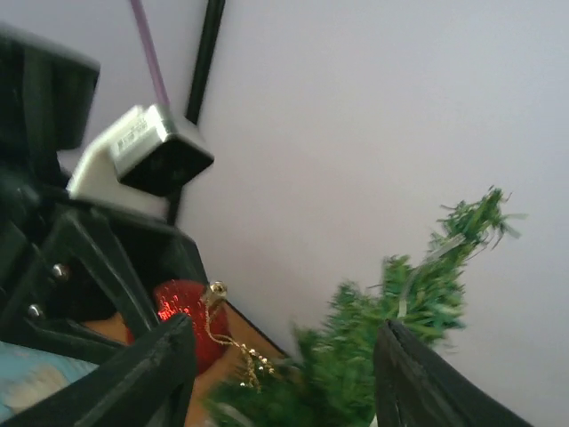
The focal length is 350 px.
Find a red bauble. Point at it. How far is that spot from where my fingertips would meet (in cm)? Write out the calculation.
Where the fingertips would meet: pixel (289, 330), depth: about 9.6 cm
Red bauble: pixel (176, 297), depth: about 16.1 cm
Forward = object depth - fingertip depth = 16.1 - 9.6 = 6.5 cm
Right of the fingertips: about -5.2 cm
Down from the fingertips: about 0.7 cm
Straight-line distance = sqrt(forward^2 + right^2 + down^2) = sqrt(6.5^2 + (-5.2)^2 + 0.7^2) = 8.4 cm
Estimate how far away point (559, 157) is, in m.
0.440
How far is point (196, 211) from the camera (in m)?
0.921
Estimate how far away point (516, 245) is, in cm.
47.7
